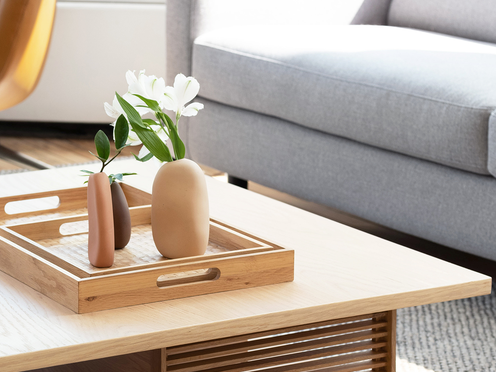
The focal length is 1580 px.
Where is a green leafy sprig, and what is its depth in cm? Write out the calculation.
Pixel: (105, 147)
Opposite edges: (85, 182), (121, 114)
Apparent span = √((121 − 85)² + (182 − 114)²) = 77 px
True span ≈ 11.0 cm
Distance = focal length × true span ÷ apparent span = 1580 × 11.0 ÷ 77 = 225.7 cm
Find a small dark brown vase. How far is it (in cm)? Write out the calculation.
Pixel: (120, 216)
Opposite edges: (116, 181), (122, 248)
Apparent span = √((122 − 116)² + (248 − 181)²) = 67 px
True span ≈ 10.0 cm
Distance = focal length × true span ÷ apparent span = 1580 × 10.0 ÷ 67 = 235.8 cm
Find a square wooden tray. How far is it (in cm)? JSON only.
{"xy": [135, 267], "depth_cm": 219.7}
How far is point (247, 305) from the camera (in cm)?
216.3
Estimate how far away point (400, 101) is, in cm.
319.0
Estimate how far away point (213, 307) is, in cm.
215.5
